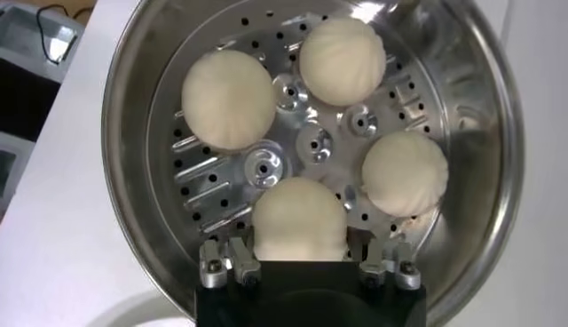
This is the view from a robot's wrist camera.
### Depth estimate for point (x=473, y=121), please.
approximately 240 millimetres

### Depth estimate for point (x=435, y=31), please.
approximately 250 millimetres

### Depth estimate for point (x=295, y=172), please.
approximately 256 millimetres

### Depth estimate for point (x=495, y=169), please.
approximately 222 millimetres

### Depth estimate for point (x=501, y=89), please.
approximately 222 millimetres

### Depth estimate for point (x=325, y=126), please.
approximately 263 millimetres

